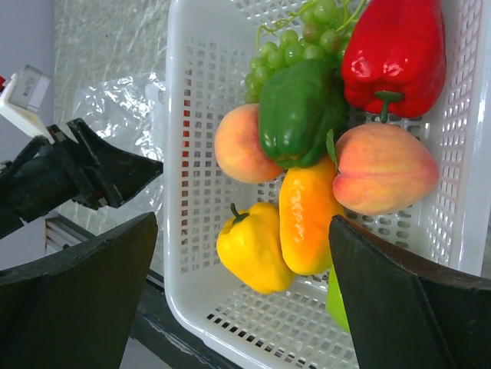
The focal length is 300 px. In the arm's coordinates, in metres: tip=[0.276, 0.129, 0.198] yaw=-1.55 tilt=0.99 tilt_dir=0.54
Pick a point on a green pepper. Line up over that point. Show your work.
Green pepper: at (304, 105)
Where the gripper would land: (336, 198)
Offset right in the picture ≈ -0.018 m
Offset up in the picture ≈ 0.072 m
Picture right, in the arm's axes = (cos(yaw), sin(yaw)) = (cos(-1.55), sin(-1.55)) = (0.021, -1.000)
Picture up, in the arm's axes = (-sin(yaw), cos(yaw)) = (1.000, 0.021)
Move = offset right * picture right + offset up * picture up = -0.018 * (0.021, -1.000) + 0.072 * (1.000, 0.021) = (0.072, 0.020) m
New position = tip + move = (0.276, 0.129) + (0.072, 0.020) = (0.348, 0.149) m
Length of the move = sqrt(0.072^2 + 0.020^2) = 0.075 m
Lined up already (within 0.02 m)? 0.075 >= 0.02, so no
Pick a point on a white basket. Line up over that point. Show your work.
White basket: at (277, 330)
Where the gripper would land: (336, 198)
Offset right in the picture ≈ -0.054 m
Offset up in the picture ≈ -0.129 m
Picture right, in the arm's axes = (cos(yaw), sin(yaw)) = (cos(-1.55), sin(-1.55)) = (0.021, -1.000)
Picture up, in the arm's axes = (-sin(yaw), cos(yaw)) = (1.000, 0.021)
Move = offset right * picture right + offset up * picture up = -0.054 * (0.021, -1.000) + (-0.129) * (1.000, 0.021) = (-0.130, 0.051) m
New position = tip + move = (0.276, 0.129) + (-0.130, 0.051) = (0.146, 0.180) m
Length of the move = sqrt((-0.130)^2 + 0.051^2) = 0.140 m
Lined up already (within 0.02 m)? 0.140 >= 0.02, so no
